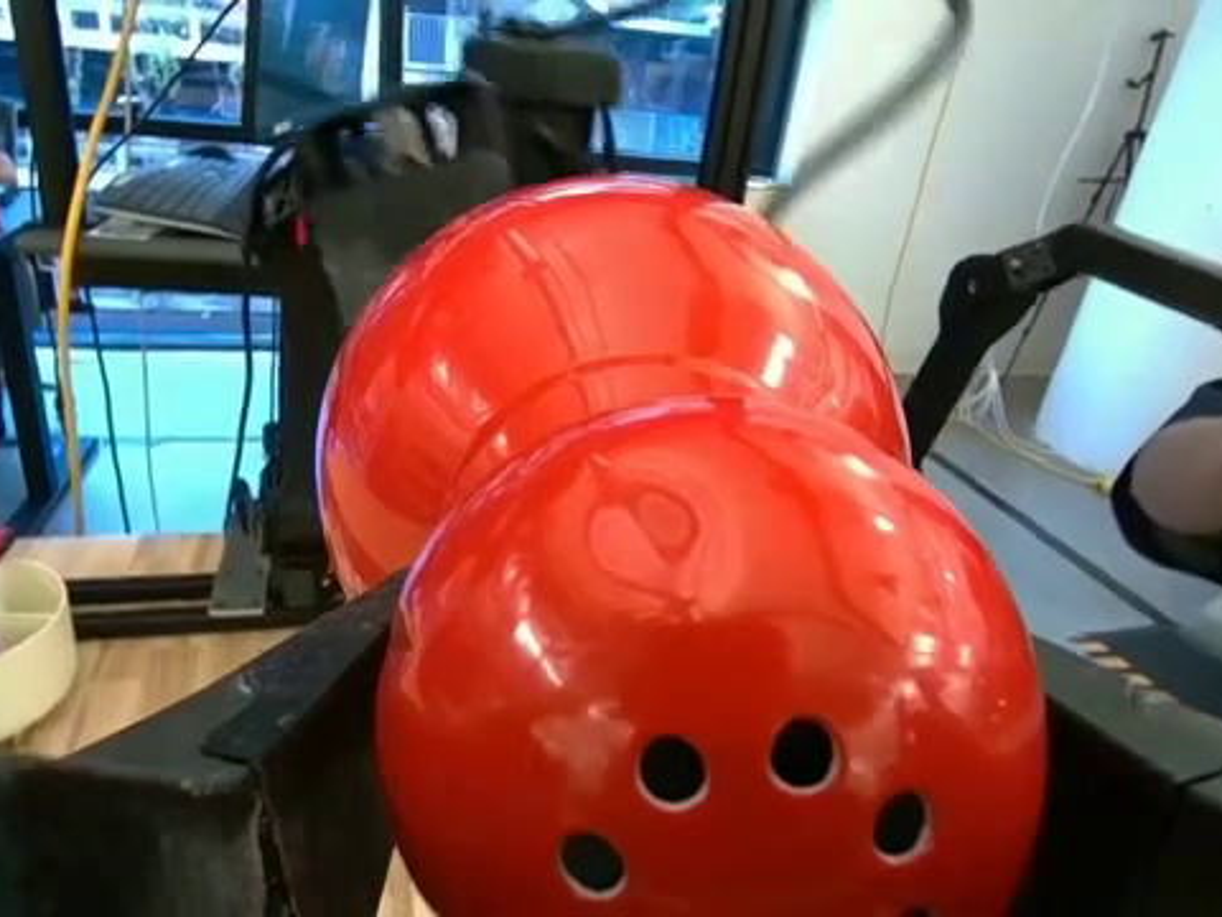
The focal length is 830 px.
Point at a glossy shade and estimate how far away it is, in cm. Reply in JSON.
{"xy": [714, 701], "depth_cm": 6.5}
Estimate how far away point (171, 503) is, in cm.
209.6
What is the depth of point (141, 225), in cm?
98.8
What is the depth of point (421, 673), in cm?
7.4
